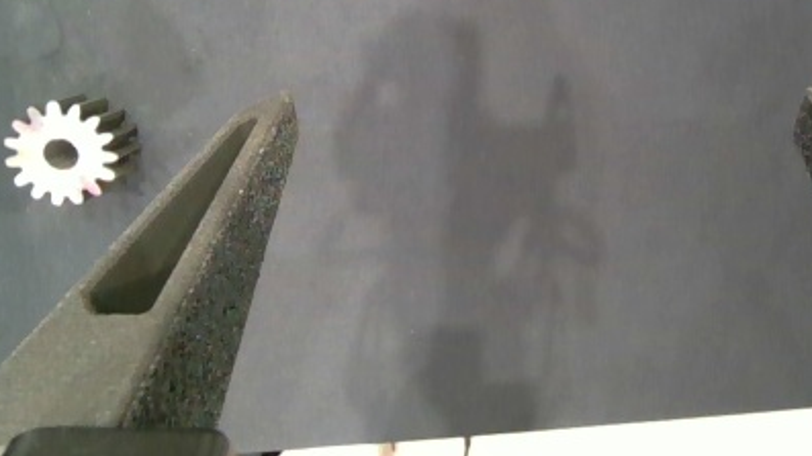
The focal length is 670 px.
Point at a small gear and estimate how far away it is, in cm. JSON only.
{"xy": [74, 144], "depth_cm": 31.1}
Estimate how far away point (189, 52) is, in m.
0.338
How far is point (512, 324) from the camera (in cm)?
39.1
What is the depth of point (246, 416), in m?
0.380
